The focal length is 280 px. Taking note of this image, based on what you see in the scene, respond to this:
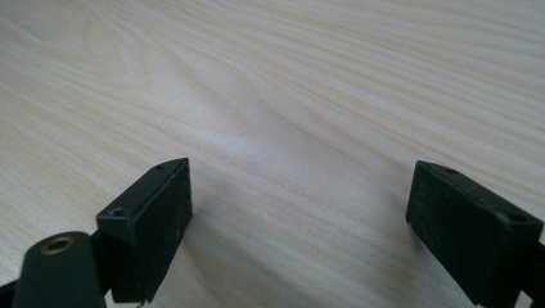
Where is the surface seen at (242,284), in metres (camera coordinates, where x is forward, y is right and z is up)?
(0.092, -0.010, -0.043)

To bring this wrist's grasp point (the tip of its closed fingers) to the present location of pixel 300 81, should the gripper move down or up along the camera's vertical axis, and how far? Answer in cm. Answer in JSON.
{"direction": "up", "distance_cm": 4.2}

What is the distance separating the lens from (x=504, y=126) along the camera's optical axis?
0.404 feet

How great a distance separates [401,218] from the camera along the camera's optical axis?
10.3 cm

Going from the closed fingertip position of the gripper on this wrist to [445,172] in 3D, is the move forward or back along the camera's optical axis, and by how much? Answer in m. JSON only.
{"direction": "back", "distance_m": 0.034}

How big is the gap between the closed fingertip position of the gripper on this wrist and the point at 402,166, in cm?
4.4

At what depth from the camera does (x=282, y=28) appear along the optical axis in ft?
0.51

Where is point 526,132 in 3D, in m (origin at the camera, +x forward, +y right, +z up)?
(0.121, 0.111, 0.009)

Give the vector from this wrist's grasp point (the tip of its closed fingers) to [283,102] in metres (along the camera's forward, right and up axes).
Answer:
(0.017, -0.004, 0.030)

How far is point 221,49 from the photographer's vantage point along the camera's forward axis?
0.15 m

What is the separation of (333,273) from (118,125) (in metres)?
0.11

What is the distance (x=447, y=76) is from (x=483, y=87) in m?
0.02

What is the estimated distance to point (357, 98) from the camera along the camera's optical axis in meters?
0.13

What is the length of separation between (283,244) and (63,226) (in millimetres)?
80

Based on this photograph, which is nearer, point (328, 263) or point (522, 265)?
point (522, 265)

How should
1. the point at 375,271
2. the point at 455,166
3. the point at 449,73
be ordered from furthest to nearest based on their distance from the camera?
the point at 449,73, the point at 455,166, the point at 375,271

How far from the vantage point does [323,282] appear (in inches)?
3.62

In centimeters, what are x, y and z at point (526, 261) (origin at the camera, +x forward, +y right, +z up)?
(6.0, 5.5, -2.3)

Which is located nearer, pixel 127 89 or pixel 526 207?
pixel 526 207

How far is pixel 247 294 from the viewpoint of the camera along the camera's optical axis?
0.09 metres

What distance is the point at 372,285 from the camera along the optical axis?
0.09 metres

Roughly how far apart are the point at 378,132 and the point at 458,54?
71mm

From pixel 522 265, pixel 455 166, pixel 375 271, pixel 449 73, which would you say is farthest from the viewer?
pixel 449 73

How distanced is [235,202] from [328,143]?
4.6 cm

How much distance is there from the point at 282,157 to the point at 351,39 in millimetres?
82

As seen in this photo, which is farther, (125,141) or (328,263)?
(125,141)

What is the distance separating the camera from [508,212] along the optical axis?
0.202ft
